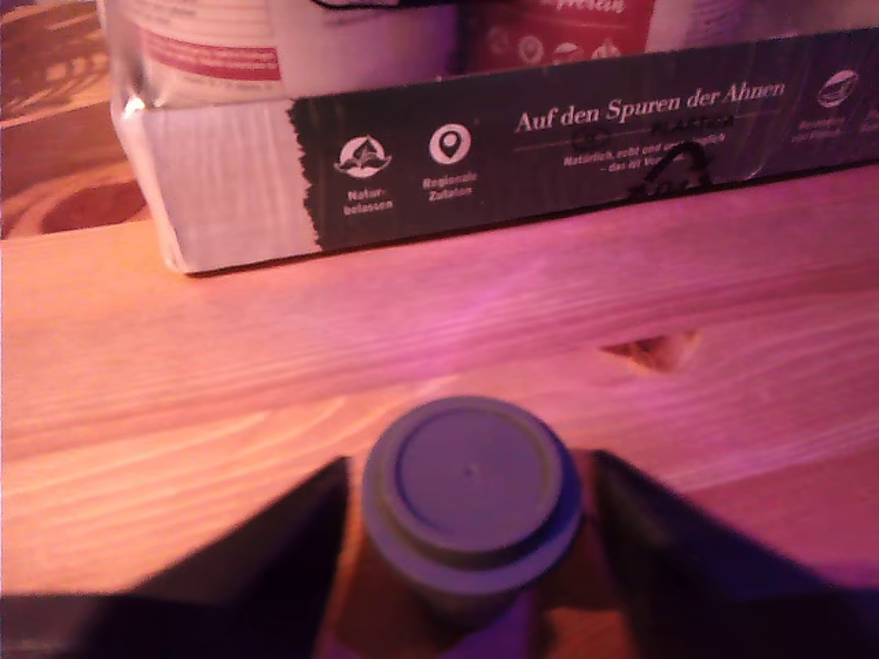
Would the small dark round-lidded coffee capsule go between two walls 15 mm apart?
nope
